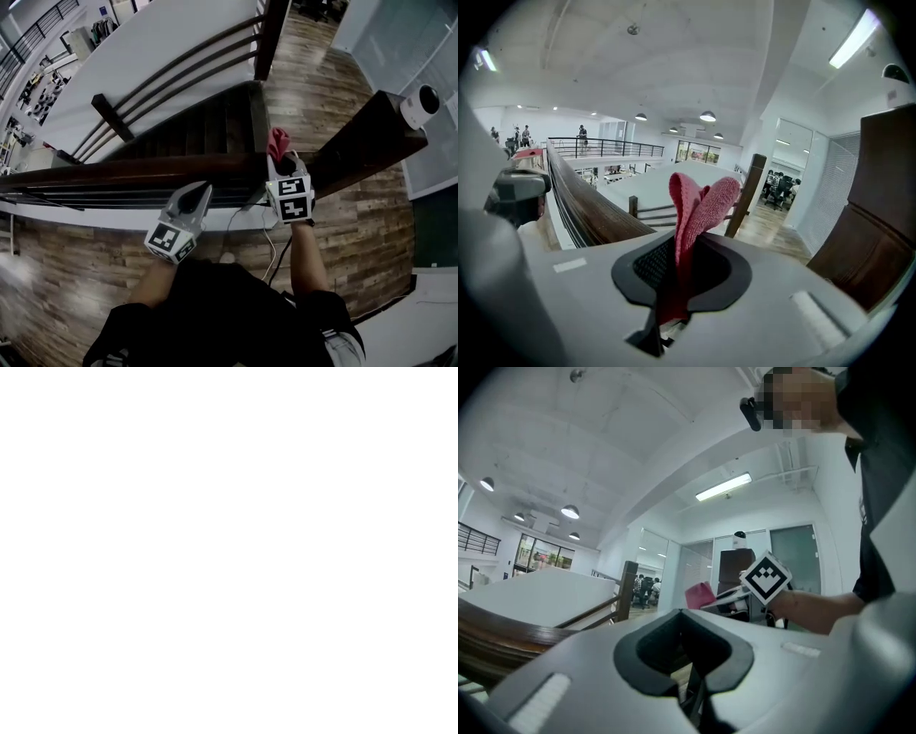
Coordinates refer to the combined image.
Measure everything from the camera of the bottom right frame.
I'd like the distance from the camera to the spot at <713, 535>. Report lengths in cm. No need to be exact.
Around 272 cm
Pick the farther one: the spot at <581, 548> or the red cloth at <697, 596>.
The spot at <581, 548>
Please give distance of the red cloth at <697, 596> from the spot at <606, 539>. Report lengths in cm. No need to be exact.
Around 401 cm
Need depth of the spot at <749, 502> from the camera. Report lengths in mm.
Around 2327 mm
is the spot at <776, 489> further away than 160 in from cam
No
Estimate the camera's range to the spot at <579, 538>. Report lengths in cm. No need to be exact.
Around 365 cm
